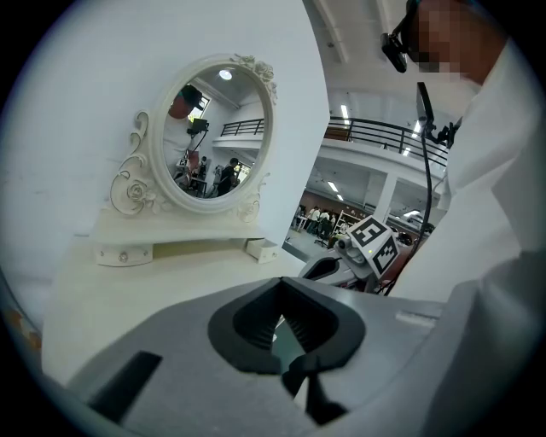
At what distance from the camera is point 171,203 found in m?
0.39

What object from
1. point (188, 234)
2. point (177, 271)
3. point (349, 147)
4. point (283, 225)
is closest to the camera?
point (177, 271)

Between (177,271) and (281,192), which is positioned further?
(281,192)

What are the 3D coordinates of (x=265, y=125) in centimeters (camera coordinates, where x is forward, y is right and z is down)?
(59.1, -5.2, -49.0)

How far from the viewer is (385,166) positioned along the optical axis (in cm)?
215.2

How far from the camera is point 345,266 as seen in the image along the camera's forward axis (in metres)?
0.21

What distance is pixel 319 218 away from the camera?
5683 mm

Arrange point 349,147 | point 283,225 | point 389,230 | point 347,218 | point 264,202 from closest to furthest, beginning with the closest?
point 389,230 → point 264,202 → point 283,225 → point 349,147 → point 347,218

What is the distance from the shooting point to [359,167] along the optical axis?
2661mm

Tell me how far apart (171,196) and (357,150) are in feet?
11.22

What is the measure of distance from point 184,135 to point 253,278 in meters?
0.59

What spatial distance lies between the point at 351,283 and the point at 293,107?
2.998 feet

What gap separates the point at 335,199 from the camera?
18.116 ft

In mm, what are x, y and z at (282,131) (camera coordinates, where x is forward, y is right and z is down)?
(667, 42, -508)

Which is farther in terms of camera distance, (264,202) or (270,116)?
(264,202)

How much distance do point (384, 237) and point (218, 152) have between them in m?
0.63

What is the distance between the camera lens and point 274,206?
922 mm

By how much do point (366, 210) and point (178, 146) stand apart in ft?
20.18

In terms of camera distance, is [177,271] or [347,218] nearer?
[177,271]

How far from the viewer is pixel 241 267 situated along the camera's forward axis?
0.50m

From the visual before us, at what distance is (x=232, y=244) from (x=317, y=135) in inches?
46.18

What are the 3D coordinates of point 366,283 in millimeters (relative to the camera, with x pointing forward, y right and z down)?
(180, 156, 113)

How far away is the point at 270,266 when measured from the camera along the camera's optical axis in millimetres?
588
